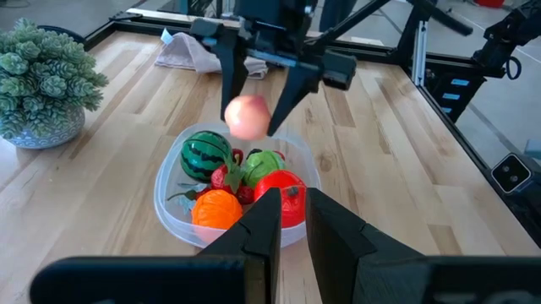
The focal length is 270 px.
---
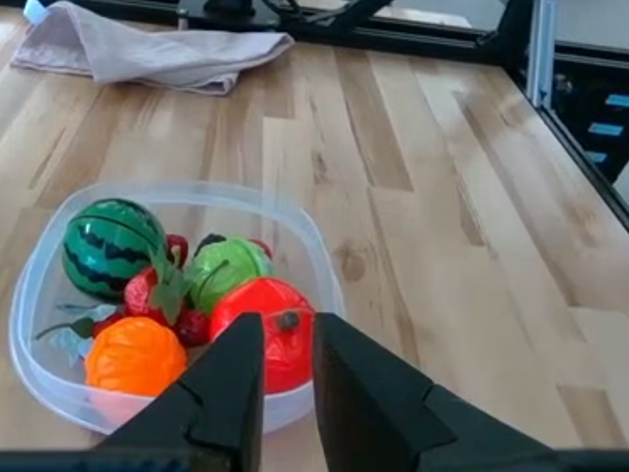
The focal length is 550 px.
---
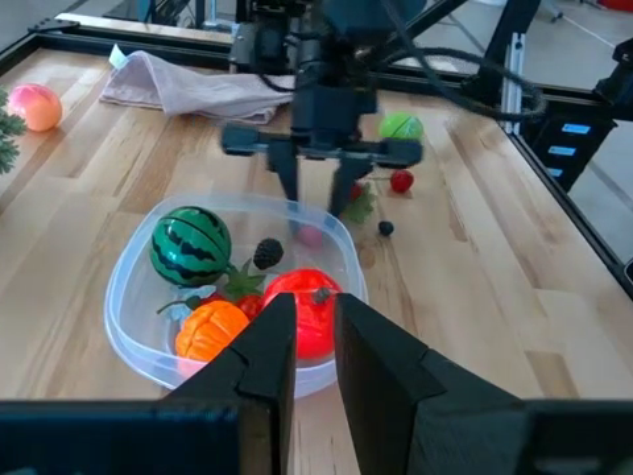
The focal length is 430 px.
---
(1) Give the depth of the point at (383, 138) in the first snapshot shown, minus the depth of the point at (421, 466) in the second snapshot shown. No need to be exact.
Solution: 406mm
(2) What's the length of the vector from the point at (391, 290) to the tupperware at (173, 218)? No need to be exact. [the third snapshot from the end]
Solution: 264mm
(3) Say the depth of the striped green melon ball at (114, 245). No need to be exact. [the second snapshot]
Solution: 294mm
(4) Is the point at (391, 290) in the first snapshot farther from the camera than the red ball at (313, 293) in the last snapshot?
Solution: no
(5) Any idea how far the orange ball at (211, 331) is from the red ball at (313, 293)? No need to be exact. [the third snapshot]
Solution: 67mm
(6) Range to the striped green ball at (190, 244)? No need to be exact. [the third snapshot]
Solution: 306mm
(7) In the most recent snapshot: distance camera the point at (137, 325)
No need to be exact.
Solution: 298mm
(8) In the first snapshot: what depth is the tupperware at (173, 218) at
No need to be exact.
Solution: 277mm
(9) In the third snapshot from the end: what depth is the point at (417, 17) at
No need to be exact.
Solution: 649mm
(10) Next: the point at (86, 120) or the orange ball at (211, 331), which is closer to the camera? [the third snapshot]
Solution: the orange ball at (211, 331)
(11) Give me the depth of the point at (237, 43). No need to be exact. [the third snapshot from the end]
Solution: 278mm
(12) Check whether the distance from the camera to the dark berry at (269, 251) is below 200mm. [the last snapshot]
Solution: no
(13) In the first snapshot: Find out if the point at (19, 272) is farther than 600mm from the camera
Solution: no
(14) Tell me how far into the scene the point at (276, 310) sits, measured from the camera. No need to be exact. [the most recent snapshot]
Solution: 94mm
